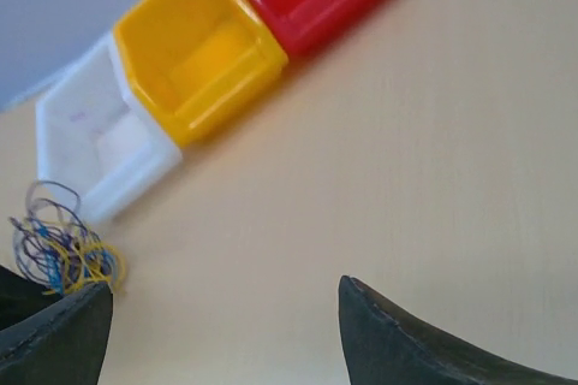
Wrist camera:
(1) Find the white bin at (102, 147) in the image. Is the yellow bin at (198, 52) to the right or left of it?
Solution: right
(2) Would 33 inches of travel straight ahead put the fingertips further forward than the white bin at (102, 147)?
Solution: yes
